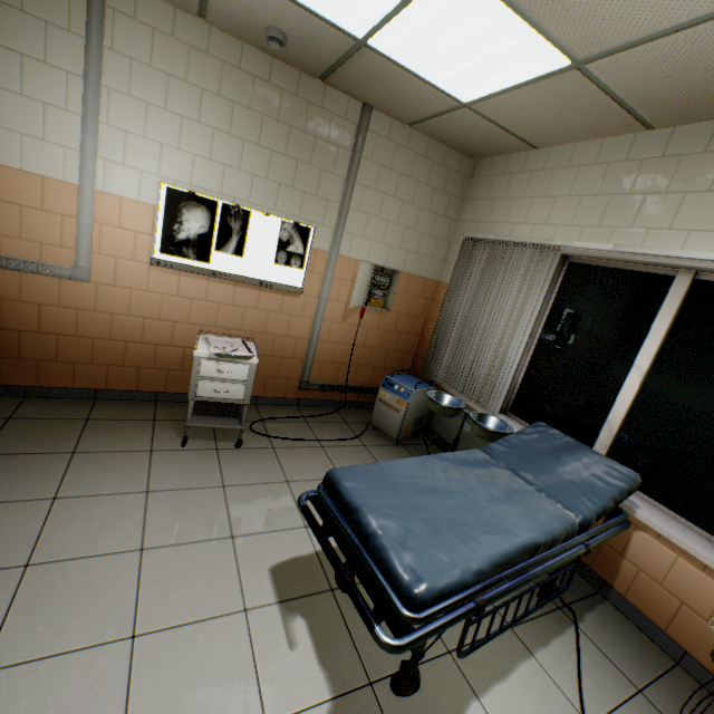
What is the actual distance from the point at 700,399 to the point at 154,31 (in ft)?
15.5

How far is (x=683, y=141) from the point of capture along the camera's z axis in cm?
249

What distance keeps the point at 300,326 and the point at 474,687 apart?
3241 millimetres

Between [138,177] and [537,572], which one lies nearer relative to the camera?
[537,572]

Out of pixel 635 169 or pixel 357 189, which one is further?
pixel 357 189

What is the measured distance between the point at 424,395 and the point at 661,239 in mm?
2398

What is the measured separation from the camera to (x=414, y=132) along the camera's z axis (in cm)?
381

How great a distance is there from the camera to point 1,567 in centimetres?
177

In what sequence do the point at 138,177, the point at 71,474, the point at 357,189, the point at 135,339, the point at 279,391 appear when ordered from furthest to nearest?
the point at 279,391 → the point at 357,189 → the point at 135,339 → the point at 138,177 → the point at 71,474

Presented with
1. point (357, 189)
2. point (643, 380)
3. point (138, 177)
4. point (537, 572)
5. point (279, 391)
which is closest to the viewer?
point (537, 572)

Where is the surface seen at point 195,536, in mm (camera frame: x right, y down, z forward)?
(-1004, 1115, 2223)

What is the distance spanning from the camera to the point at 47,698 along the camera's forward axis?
1363 mm

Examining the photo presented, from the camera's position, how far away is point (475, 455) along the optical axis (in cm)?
239

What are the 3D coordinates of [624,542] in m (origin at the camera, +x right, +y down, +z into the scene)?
(1.91, 1.33, 2.56)

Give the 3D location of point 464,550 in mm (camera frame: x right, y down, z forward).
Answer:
(456, 820, 1512)

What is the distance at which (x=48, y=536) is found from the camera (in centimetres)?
198

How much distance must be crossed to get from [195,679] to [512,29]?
3.63m

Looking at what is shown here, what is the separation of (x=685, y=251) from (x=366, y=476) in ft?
8.22

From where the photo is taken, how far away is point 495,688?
1.81 meters

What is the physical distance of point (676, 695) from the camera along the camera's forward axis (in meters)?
2.03

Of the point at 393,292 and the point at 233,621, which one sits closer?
the point at 233,621

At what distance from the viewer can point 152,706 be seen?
142 cm

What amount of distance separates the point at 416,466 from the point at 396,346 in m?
2.74
